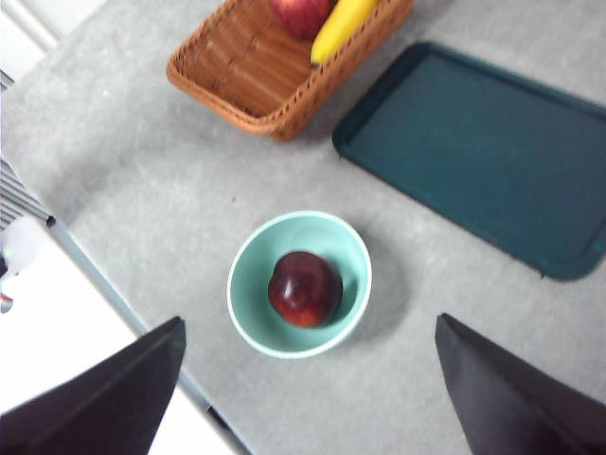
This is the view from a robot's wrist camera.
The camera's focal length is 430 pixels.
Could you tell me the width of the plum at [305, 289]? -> 2.4 inches
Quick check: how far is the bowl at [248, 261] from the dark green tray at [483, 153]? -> About 9.4 inches apart.
